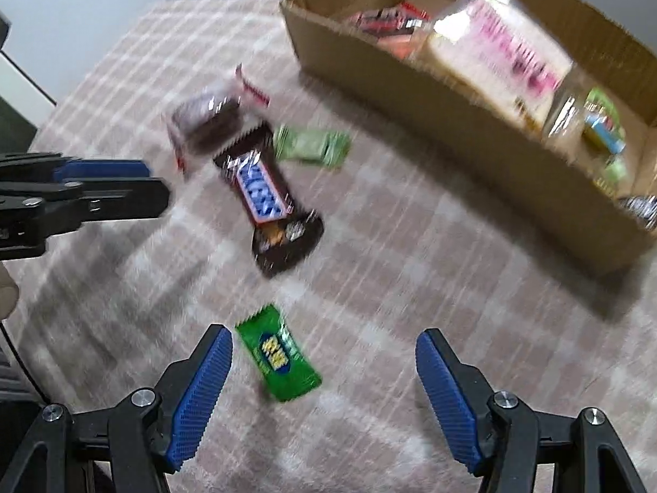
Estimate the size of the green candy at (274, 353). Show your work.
True span ≈ 4.7 cm
Edges: (250, 315), (302, 395)
Span in the image = √((302 - 250)² + (395 - 315)²) = 95 px
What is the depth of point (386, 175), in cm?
18.5
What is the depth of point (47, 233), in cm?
8.5
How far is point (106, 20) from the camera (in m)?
0.310
